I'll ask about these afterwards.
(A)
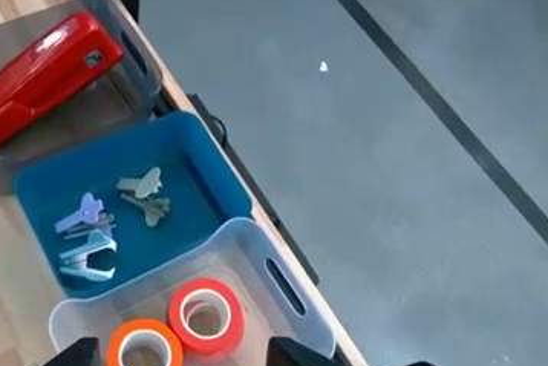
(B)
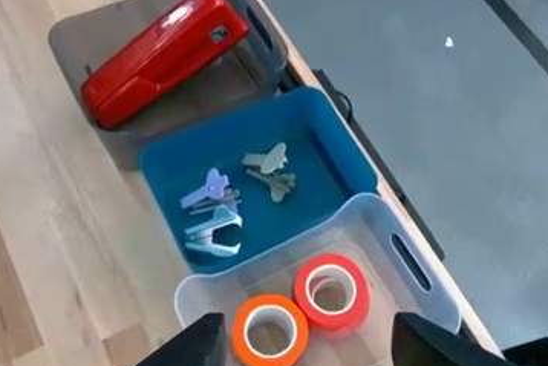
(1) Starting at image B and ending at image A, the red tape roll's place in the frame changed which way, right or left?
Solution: left
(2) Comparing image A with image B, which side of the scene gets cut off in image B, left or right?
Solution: right
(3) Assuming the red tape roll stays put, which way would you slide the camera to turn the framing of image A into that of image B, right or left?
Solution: left
